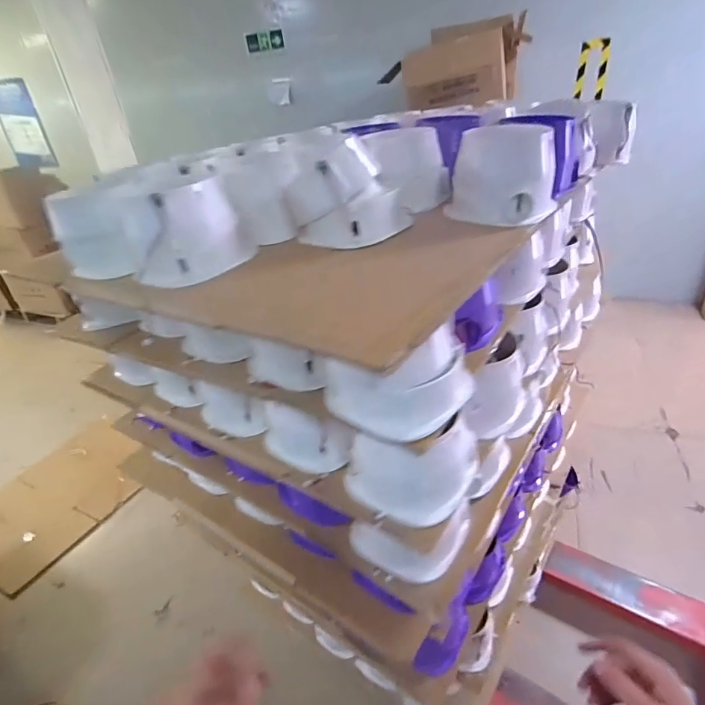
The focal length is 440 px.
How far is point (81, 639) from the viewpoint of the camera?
1.635 m

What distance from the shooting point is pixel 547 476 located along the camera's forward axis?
40.50 inches

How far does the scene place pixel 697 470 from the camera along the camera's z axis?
1.838 metres

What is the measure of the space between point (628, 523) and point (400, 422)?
1.878 m

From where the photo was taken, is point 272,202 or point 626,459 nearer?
point 272,202

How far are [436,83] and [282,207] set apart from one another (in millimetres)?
2248

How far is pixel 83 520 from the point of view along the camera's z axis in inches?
80.73

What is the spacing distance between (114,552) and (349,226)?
2.004 m

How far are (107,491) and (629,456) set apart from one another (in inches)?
97.50

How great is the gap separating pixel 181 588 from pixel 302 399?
1.472 metres

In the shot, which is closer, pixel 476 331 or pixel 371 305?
pixel 371 305

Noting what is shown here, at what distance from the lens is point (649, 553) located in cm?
166.0

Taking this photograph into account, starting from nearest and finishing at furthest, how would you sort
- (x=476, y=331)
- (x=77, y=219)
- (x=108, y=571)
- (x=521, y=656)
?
(x=476, y=331)
(x=77, y=219)
(x=521, y=656)
(x=108, y=571)

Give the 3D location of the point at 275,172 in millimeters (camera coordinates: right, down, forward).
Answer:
(-99, -235, 599)

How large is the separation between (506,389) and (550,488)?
668 millimetres

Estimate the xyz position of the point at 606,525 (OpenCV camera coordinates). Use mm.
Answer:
(1094, 743, 1772)

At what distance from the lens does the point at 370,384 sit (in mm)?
397

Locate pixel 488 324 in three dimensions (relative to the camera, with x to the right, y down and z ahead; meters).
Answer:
(0.167, -0.034, 0.532)

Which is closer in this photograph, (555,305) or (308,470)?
(308,470)

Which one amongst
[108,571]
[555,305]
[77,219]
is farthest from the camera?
[108,571]

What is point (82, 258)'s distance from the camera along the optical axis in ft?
1.966

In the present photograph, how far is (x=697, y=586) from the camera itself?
59.70 inches

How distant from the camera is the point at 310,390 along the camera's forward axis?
497 millimetres
